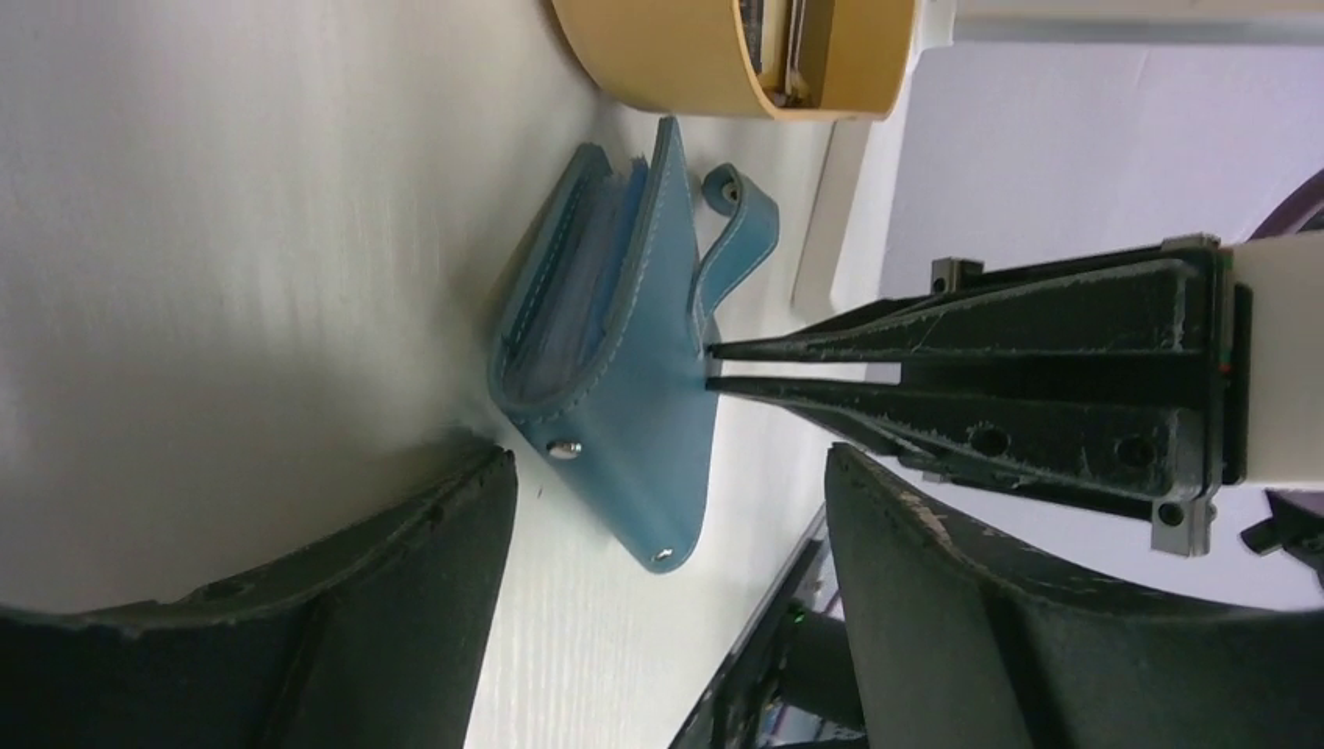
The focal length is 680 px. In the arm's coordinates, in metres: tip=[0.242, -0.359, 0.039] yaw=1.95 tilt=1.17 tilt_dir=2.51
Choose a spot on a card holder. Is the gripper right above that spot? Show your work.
Card holder: at (600, 370)
Where the gripper would land: (638, 454)
Error right in the picture ≈ -0.020 m
Error up in the picture ≈ 0.027 m
Picture right, in the arm's axes = (cos(yaw), sin(yaw)) = (cos(1.95), sin(1.95)) = (-0.370, 0.929)
Picture up, in the arm's axes = (-sin(yaw), cos(yaw)) = (-0.929, -0.370)
Move = error right × picture right + error up × picture up = -0.020 × (-0.370, 0.929) + 0.027 × (-0.929, -0.370) = (-0.018, -0.029) m
Target = tip + move = (0.242, -0.359) + (-0.018, -0.029) = (0.224, -0.388) m
Length of the move = √((-0.018)² + (-0.029)²) = 0.034 m
Lined up (within 0.02 m)? 0.034 ≥ 0.02, so no
